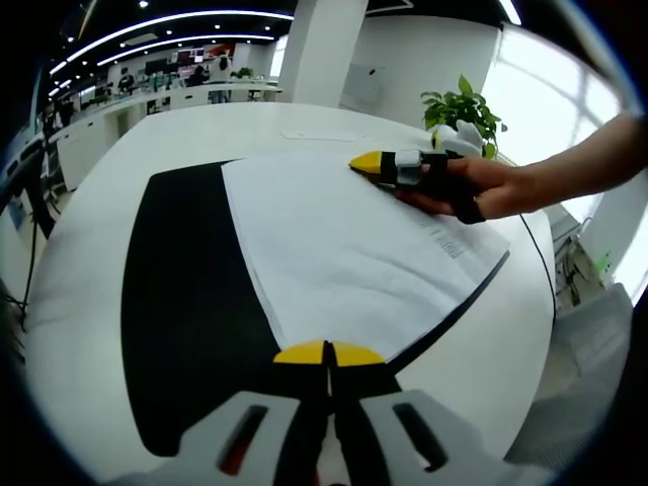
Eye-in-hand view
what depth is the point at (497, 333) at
It's 5.9 in away.

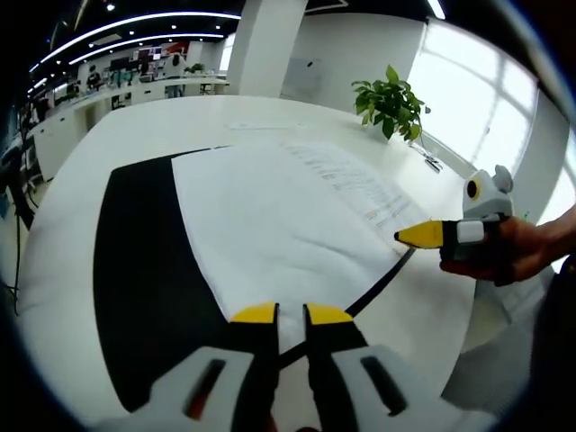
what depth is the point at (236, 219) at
It's 7.4 in away.

